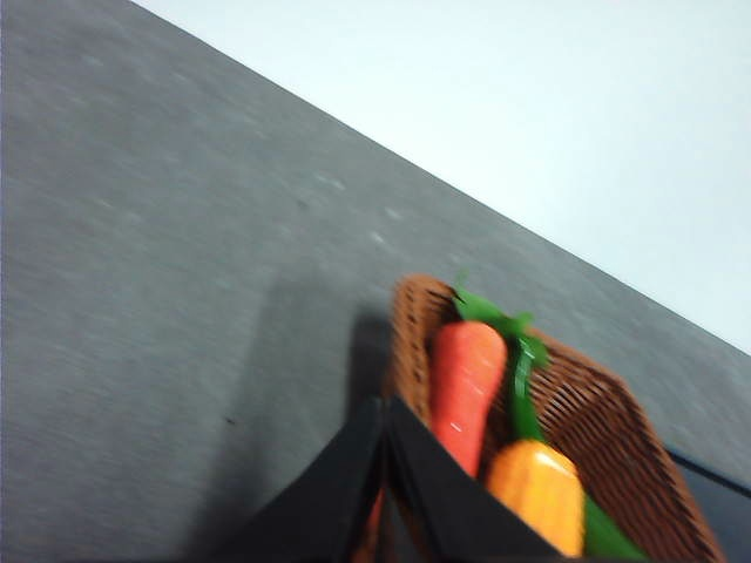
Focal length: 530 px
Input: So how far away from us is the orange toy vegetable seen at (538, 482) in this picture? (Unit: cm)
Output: 25.6 cm
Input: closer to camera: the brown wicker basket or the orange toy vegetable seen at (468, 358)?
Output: the orange toy vegetable
